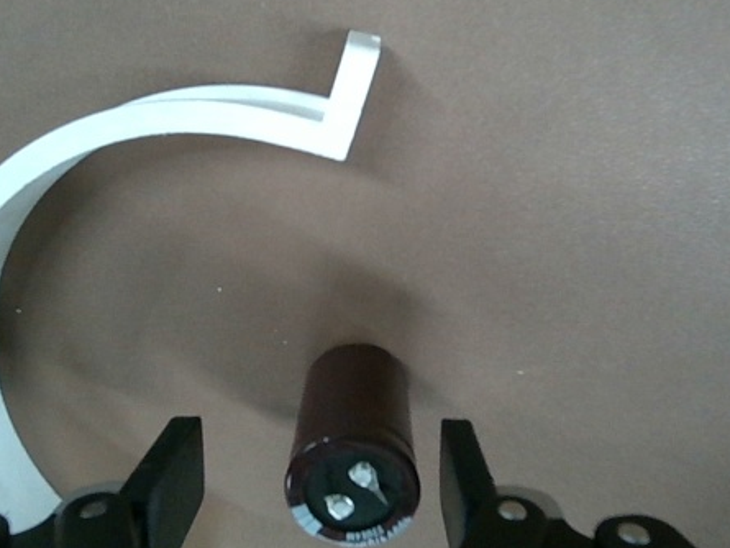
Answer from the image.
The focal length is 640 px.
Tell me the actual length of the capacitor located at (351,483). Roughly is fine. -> 51 millimetres
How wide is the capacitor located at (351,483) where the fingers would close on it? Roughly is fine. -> 26 millimetres
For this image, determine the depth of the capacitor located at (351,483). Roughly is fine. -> 136 millimetres
